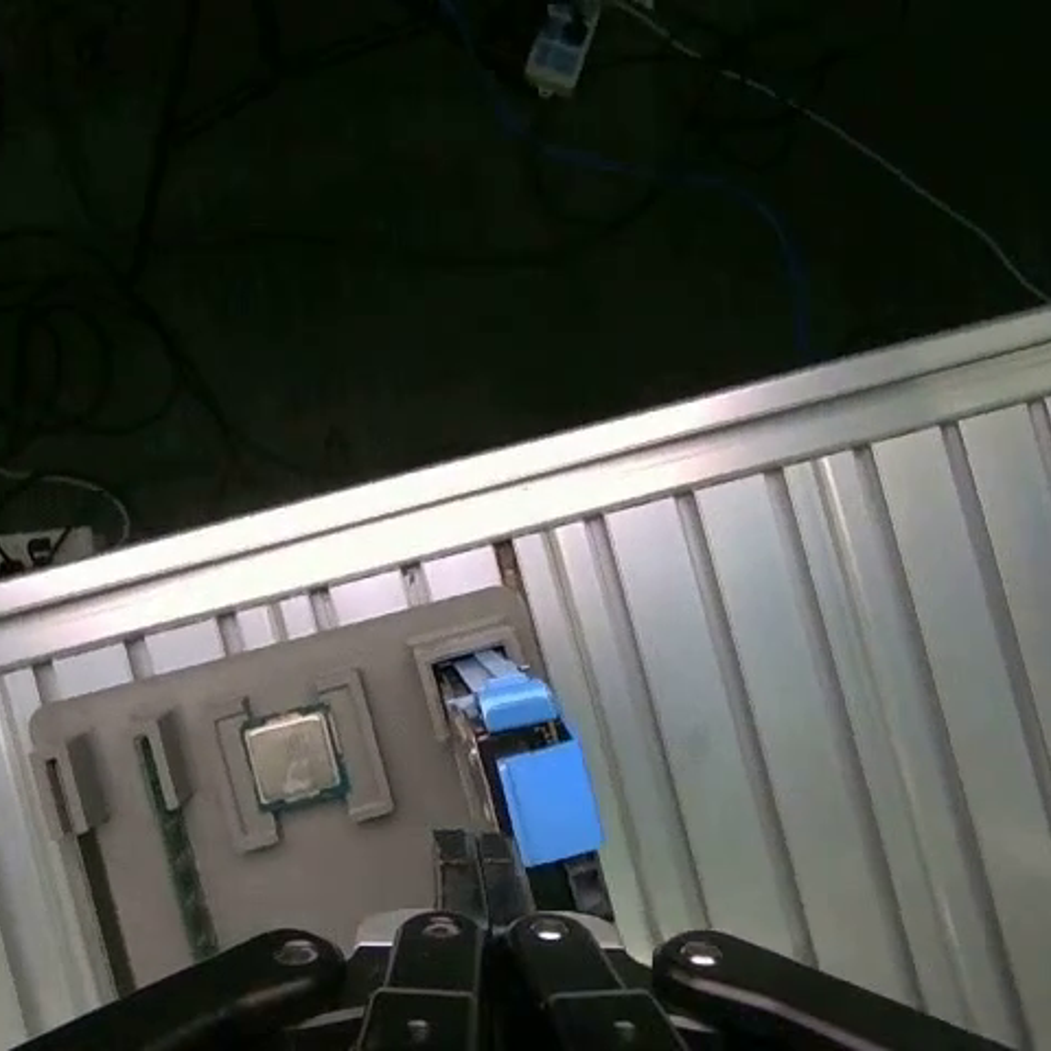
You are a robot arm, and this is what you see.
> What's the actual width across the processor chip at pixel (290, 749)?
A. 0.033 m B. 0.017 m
A
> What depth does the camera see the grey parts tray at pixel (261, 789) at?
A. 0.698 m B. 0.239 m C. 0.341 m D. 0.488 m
C
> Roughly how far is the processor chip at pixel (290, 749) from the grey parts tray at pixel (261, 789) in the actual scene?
0.020 m
